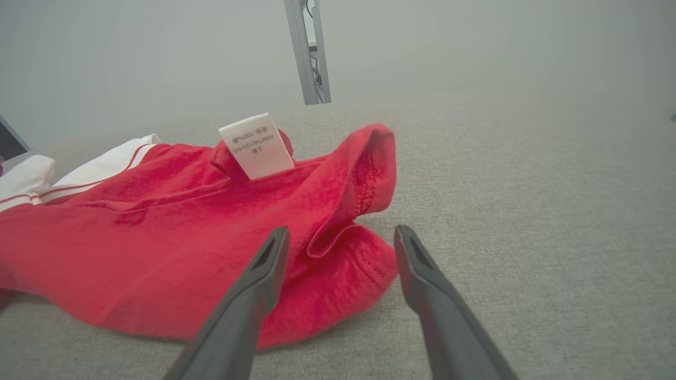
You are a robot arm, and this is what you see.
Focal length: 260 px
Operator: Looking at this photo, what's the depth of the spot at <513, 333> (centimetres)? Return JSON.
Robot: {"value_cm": 12}
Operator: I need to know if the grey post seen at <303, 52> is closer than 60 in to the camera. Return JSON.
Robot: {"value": true}
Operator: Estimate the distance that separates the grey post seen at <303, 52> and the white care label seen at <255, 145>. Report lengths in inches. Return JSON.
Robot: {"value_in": 24}
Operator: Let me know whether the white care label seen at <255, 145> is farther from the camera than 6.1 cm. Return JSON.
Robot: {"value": true}
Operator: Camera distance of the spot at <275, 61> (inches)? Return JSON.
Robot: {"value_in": 25}
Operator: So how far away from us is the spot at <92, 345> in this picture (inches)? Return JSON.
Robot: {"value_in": 6}
